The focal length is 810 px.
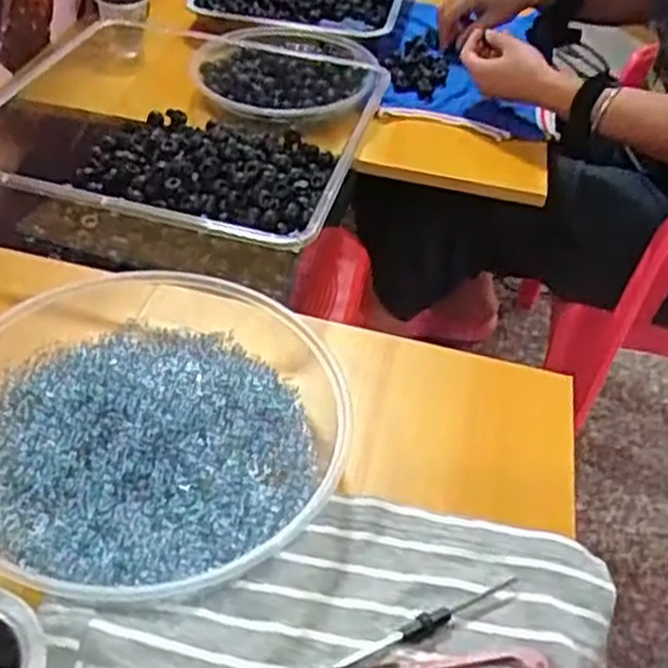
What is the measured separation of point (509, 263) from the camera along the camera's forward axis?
3.195ft

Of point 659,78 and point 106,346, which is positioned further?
point 659,78

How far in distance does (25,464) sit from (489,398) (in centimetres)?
31.1

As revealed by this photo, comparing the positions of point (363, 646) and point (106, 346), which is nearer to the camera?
point (363, 646)

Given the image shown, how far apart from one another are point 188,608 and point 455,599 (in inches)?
5.31

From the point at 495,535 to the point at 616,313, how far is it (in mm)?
551

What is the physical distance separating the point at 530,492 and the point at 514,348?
83.9 centimetres

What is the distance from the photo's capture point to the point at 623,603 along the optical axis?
1.050m

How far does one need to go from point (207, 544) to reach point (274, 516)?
39 millimetres

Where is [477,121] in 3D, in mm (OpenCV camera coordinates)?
(164, -243, 912)

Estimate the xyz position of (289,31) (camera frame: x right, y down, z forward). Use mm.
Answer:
(-54, -369, 957)

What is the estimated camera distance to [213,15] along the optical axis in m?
0.989

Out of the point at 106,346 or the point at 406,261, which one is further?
the point at 406,261

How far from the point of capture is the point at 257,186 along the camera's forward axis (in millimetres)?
685

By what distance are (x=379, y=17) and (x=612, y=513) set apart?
0.768 m

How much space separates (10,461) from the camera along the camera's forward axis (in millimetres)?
440

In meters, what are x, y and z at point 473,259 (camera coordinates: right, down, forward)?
(0.167, -0.090, 0.979)

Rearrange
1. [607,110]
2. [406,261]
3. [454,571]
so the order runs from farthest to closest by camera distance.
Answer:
[406,261]
[607,110]
[454,571]

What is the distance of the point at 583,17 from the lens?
1.063 m

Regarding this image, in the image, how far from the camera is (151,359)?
504mm

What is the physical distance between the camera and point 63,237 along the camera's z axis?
2.207ft

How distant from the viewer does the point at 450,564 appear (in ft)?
1.450

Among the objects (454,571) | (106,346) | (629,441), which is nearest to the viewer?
(454,571)
